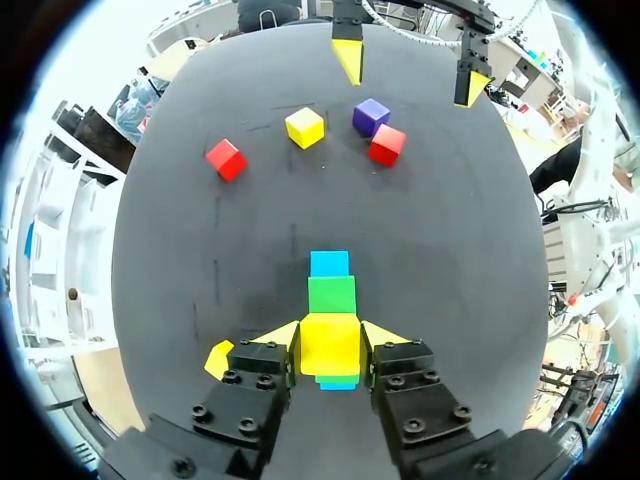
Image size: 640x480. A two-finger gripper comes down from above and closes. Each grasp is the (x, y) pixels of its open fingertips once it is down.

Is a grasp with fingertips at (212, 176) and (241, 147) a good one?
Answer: Yes

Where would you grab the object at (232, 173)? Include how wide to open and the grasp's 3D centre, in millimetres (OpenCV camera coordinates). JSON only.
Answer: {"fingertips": [[228, 191], [232, 140]], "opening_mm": 71, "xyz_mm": [-113, -92, 208]}

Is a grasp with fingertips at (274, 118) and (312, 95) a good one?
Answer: No

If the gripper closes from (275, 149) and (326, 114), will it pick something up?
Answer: Yes

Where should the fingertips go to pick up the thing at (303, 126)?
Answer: [[284, 148], [324, 119]]

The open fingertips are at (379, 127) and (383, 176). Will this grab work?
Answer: No

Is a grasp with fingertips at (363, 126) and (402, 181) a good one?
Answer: No

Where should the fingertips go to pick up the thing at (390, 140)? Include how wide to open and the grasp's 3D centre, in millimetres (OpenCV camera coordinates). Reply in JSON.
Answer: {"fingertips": [[367, 143], [402, 159]], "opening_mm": 43, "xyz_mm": [61, -104, 212]}

